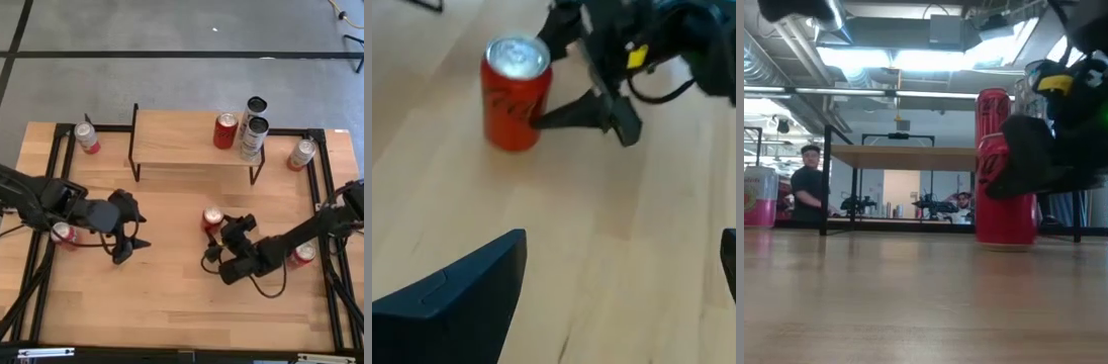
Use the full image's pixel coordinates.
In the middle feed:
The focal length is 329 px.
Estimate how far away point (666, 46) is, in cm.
31.3
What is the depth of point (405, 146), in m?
0.349
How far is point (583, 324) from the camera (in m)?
0.320
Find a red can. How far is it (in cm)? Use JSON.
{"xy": [514, 92], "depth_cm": 28.3}
